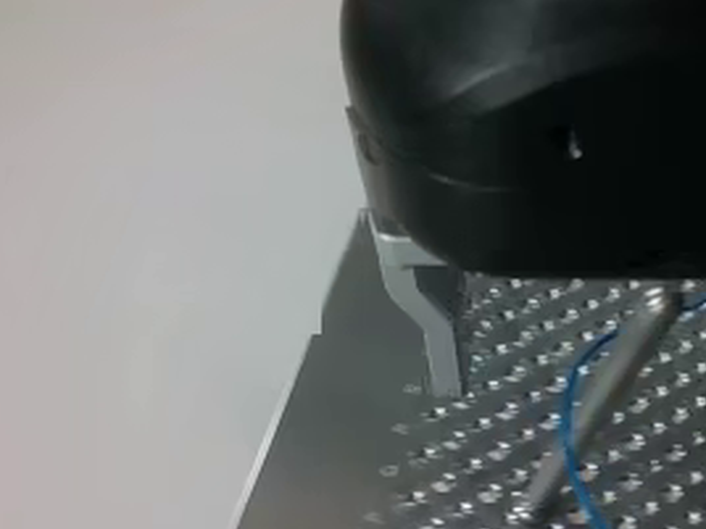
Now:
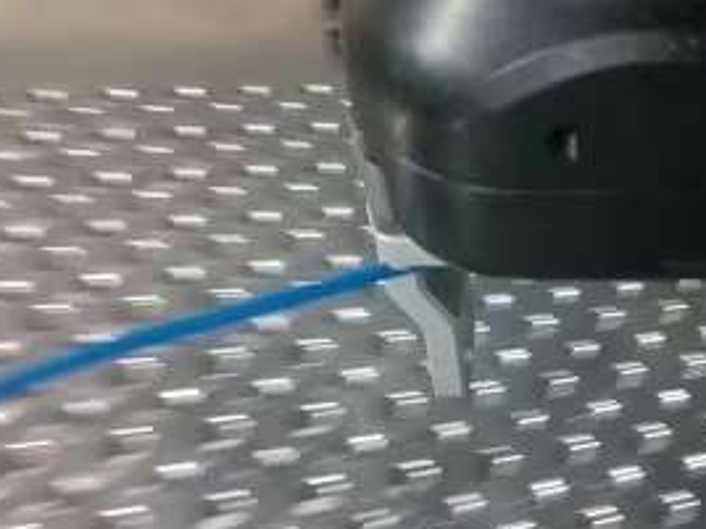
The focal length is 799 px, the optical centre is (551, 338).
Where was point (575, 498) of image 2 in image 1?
out of view
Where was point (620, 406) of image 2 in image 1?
out of view
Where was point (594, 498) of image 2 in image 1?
out of view
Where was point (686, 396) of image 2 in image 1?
out of view
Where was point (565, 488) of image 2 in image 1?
out of view
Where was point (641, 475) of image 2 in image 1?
out of view
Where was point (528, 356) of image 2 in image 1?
out of view
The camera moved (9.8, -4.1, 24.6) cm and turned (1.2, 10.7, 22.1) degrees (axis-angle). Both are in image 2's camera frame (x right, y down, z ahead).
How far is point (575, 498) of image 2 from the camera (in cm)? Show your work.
In image 1: out of view, so can't triangulate
Depth by eye: about 19.0 cm
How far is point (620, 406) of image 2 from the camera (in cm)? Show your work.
In image 1: out of view, so can't triangulate
Depth by eye: about 20.9 cm
